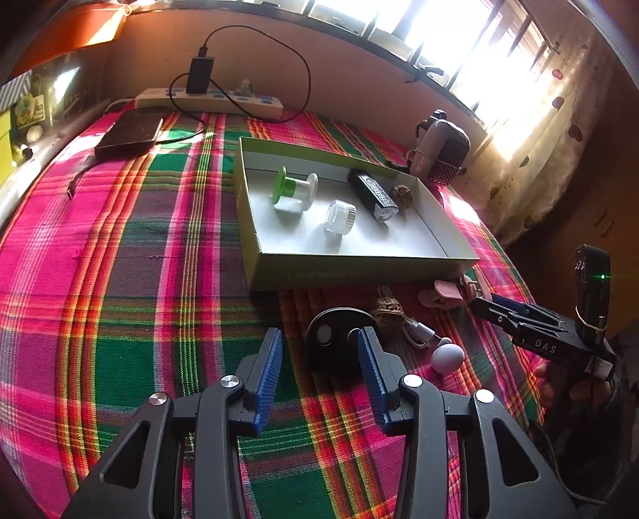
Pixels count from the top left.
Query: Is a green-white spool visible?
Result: Yes.
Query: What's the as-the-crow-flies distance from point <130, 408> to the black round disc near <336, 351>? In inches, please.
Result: 4.5
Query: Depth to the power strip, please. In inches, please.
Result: 11.5
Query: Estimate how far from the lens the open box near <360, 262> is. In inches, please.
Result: 6.1
